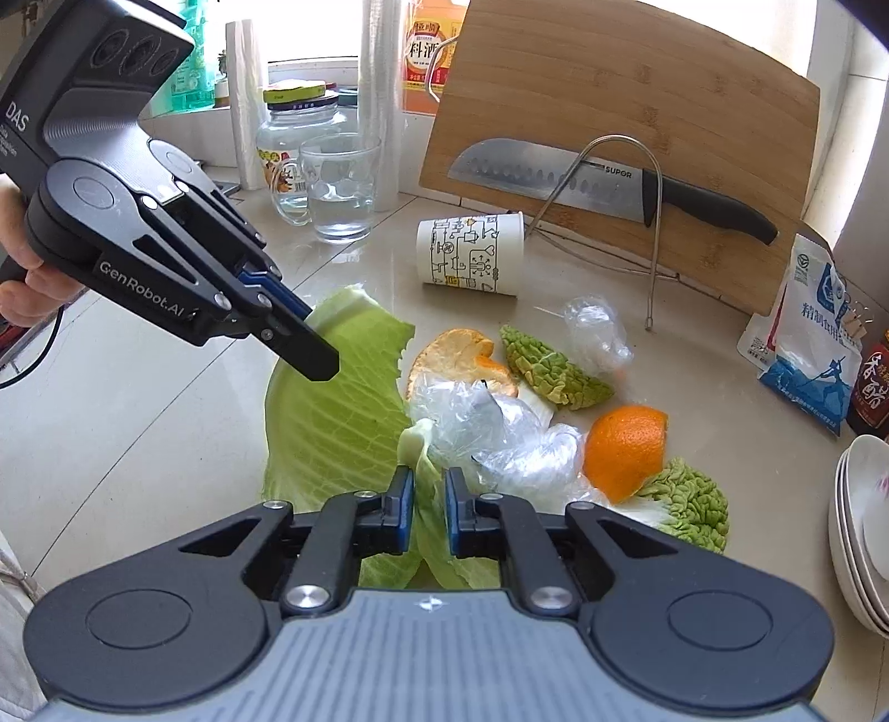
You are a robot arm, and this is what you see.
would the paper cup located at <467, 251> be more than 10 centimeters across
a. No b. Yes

a. No

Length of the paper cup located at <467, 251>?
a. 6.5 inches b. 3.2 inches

b. 3.2 inches

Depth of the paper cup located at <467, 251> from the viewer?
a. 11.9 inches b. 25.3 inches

a. 11.9 inches

